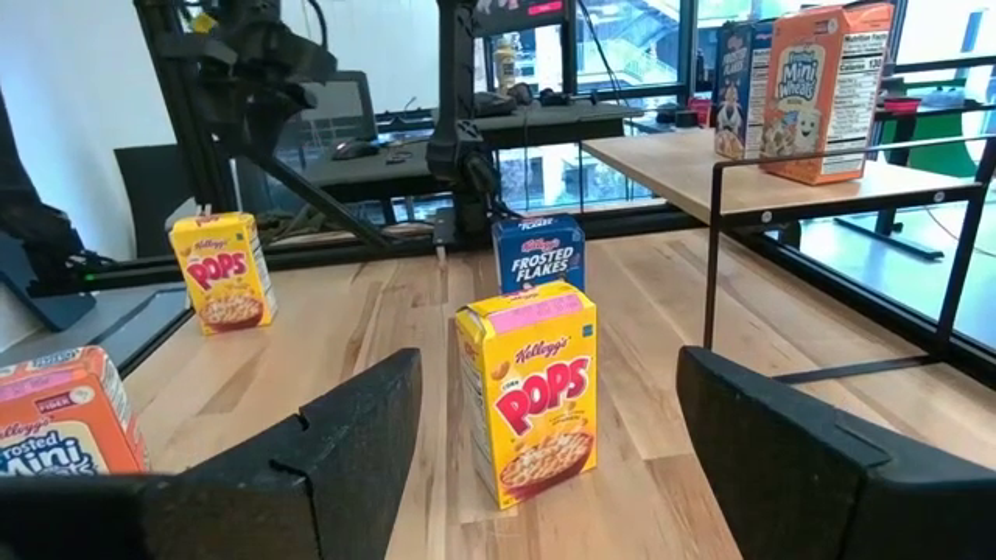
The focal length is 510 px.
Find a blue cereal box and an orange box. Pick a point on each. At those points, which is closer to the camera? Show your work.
Blue cereal box: pixel (537, 241), depth ≈ 42.4 cm
Orange box: pixel (70, 434), depth ≈ 25.8 cm
Compare the depths: 25.8 < 42.4
Closer: orange box
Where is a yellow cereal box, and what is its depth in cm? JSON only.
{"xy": [526, 329], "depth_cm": 27.1}
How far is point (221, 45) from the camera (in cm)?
43.3
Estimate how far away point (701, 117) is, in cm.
233.0
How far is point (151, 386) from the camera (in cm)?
47.1
